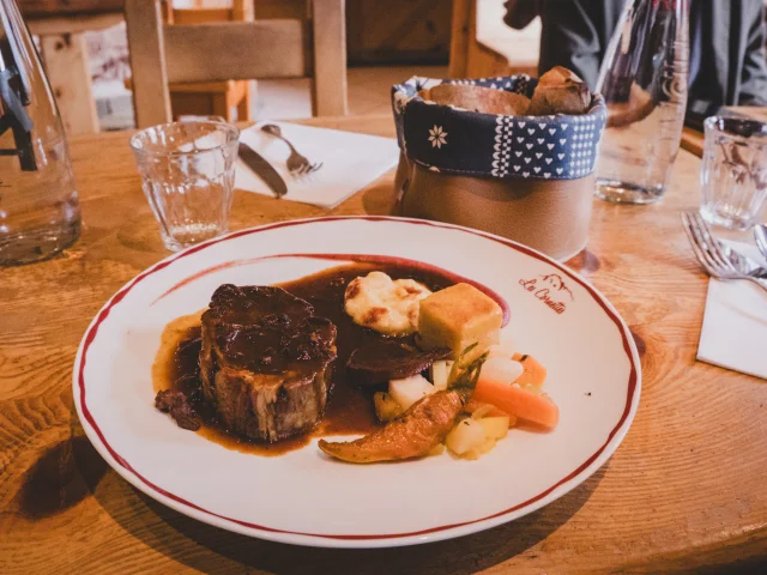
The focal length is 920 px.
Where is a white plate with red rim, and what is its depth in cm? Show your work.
Position in the image: (337, 485)
Edges: (78, 399), (639, 389)
Apparent size = sqrt((639 - 78)^2 + (399 - 389)^2) = 561 px
Real size ≈ 30.2 cm
Distance = focal length * real size / apparent size = 920 * 30.2 / 561 = 49.5 cm
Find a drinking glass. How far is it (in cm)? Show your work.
Position in the image: (188, 177)
Edges: (183, 122), (192, 244)
Apparent size = sqrt((192 - 183)^2 + (244 - 122)^2) = 122 px
Real size ≈ 9.2 cm
Distance = focal length * real size / apparent size = 920 * 9.2 / 122 = 69.4 cm
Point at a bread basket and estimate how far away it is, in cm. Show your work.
Position in the image: (497, 165)
Edges: (397, 137), (591, 194)
Apparent size = sqrt((591 - 397)^2 + (194 - 137)^2) = 202 px
Real size ≈ 13.9 cm
Distance = focal length * real size / apparent size = 920 * 13.9 / 202 = 63.3 cm
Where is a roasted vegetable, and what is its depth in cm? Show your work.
Position in the image: (415, 422)
Edges: (352, 462), (485, 358)
Apparent size = sqrt((485 - 352)^2 + (462 - 358)^2) = 169 px
Real size ≈ 9.0 cm
Distance = focal length * real size / apparent size = 920 * 9.0 / 169 = 49.0 cm
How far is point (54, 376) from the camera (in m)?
0.550
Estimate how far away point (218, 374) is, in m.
0.509
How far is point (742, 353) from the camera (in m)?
0.570
